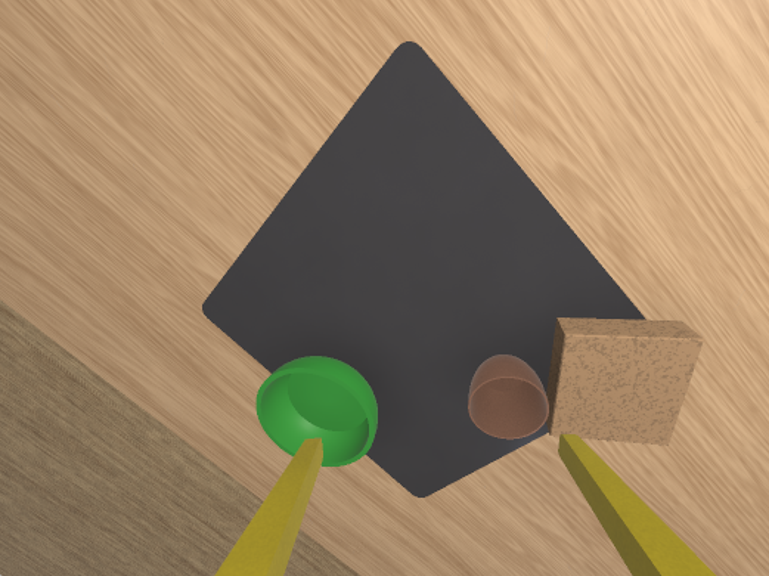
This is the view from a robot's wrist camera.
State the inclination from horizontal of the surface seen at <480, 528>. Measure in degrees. 0°
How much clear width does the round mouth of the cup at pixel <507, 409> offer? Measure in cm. 5 centimeters
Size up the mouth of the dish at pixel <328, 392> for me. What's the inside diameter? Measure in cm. 9 centimeters
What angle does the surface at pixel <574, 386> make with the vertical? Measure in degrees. 90°
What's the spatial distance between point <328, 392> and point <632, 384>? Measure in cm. 21 centimeters
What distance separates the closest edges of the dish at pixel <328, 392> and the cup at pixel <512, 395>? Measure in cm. 7 centimeters
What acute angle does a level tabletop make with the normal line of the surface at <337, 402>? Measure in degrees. 90°
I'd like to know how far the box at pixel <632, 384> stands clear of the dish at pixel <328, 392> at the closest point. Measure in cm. 12 centimeters
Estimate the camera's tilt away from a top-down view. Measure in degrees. 25°
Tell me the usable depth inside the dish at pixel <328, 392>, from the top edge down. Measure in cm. 3 centimeters
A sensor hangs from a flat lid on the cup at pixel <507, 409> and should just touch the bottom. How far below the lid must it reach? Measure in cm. 4 centimeters
